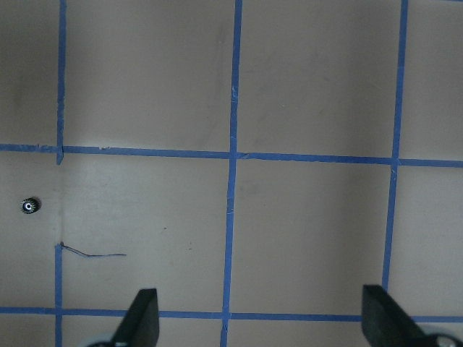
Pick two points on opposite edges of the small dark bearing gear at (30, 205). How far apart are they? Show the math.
Physical size ≈ 2.5 cm
Edge pixels: (22, 205), (40, 205)
Apparent size = 40 - 22 = 18 px
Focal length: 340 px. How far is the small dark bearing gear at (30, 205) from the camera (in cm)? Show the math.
Distance from the camera = focal length · physical size / apparent size = 340 · 2.5 / 18 = 47.2 cm
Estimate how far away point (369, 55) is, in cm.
48.5
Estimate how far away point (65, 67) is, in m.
0.471
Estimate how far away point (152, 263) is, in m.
0.495
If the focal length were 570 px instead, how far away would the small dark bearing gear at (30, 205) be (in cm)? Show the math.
Distance from the camera = focal length · physical size / apparent size = 570 · 2.5 / 18 = 79.2 cm
